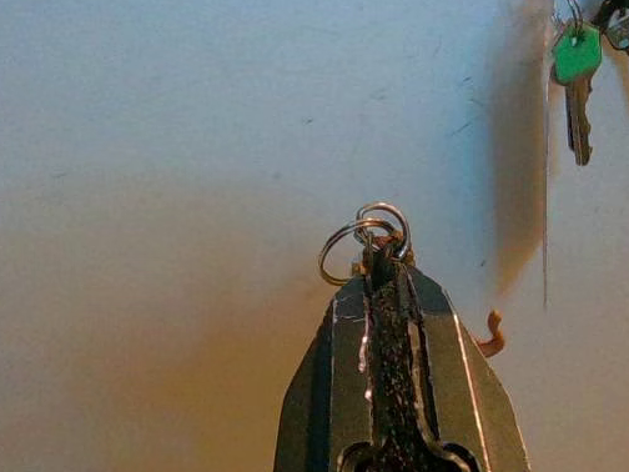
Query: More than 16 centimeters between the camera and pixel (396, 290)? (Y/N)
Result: N
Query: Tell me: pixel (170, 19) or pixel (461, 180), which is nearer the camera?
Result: pixel (170, 19)
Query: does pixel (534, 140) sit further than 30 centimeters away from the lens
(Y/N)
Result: N
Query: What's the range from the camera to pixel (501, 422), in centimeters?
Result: 6.8
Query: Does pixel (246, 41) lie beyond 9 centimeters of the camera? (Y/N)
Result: Y
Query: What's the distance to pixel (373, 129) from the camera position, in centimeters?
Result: 14.7
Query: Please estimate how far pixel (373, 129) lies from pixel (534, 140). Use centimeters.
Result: 6.7
